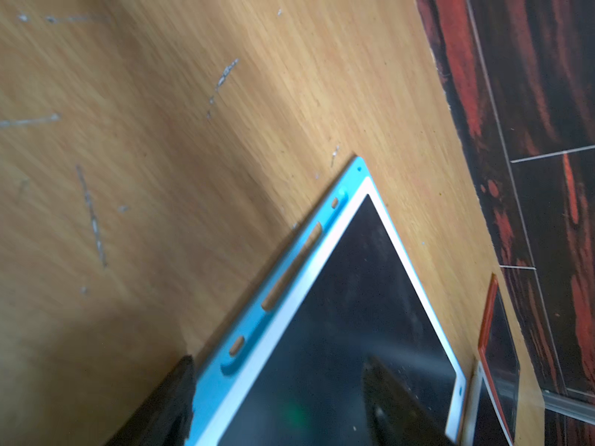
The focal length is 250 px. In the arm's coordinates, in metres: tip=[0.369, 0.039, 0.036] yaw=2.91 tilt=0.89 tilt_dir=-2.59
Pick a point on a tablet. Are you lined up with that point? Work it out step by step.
Tablet: pixel (279, 386)
Going straight down, the gripper lands at: (235, 347)
Gap right in the image ≈ 0.026 m
Gap up in the image ≈ -0.023 m
Image right, in the arm's axes = (cos(yaw), sin(yaw)) = (cos(2.91), sin(2.91)) = (-0.973, 0.230)
Image up, in the arm's axes = (-sin(yaw), cos(yaw)) = (-0.230, -0.973)
Move = gap right * image right + gap up * image up = 0.026 * (-0.973, 0.230) + (-0.023) * (-0.230, -0.973) = (-0.020, 0.028) m
Goal = tip + move = (0.369, 0.039) + (-0.020, 0.028) = (0.349, 0.067) m
Distance to move = sqrt((-0.020)^2 + 0.028^2) = 0.034 m
Lined up (within 0.02 m)? 0.034 >= 0.02, so no
